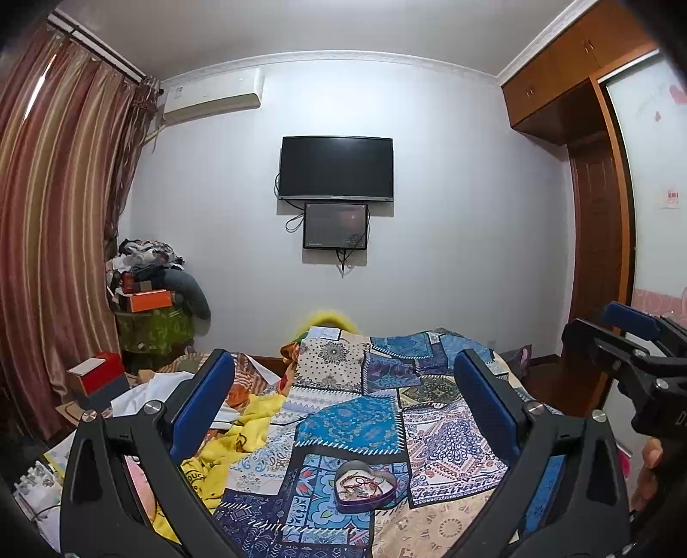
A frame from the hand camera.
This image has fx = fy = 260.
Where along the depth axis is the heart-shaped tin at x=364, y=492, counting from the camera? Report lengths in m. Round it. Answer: 0.3
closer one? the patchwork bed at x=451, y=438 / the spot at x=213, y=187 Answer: patchwork bed at x=451, y=438
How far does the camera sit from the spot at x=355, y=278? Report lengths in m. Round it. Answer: 1.7
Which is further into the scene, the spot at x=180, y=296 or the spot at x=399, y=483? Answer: spot at x=180, y=296
